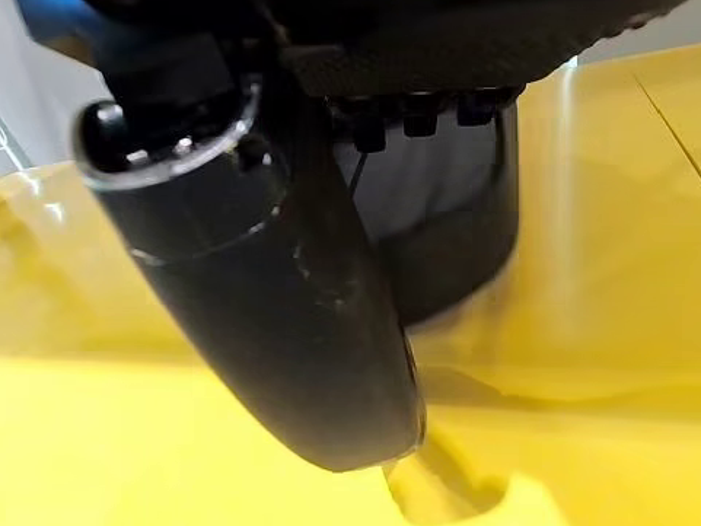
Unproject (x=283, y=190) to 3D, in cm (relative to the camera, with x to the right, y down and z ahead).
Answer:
(-0.8, -0.9, 5.2)

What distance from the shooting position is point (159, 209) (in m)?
0.048

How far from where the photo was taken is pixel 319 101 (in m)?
0.063

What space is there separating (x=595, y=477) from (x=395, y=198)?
0.268ft

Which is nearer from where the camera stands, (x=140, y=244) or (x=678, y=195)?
(x=140, y=244)

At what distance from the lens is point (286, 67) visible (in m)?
0.054

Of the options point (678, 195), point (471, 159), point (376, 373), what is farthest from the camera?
point (678, 195)

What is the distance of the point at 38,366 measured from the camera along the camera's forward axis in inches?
8.18

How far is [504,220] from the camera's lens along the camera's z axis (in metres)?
0.103

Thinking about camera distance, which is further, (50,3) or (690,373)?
(690,373)

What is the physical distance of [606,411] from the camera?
0.115 meters

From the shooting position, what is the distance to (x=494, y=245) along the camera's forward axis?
0.337 feet

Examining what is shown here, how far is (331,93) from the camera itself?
0.060 metres

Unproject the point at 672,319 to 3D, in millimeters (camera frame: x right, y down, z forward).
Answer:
(100, 18, 132)

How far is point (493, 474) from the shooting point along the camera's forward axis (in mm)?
110

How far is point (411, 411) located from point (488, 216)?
1.87 inches

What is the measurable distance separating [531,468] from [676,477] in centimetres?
3.2

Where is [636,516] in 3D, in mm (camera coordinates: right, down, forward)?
(63, 56, 95)

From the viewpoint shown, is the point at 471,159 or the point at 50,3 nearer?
the point at 50,3

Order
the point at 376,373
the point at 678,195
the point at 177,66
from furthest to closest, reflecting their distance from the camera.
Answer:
the point at 678,195, the point at 376,373, the point at 177,66

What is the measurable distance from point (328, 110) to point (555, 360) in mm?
105

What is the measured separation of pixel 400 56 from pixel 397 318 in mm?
42

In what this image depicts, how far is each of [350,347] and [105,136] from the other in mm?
41
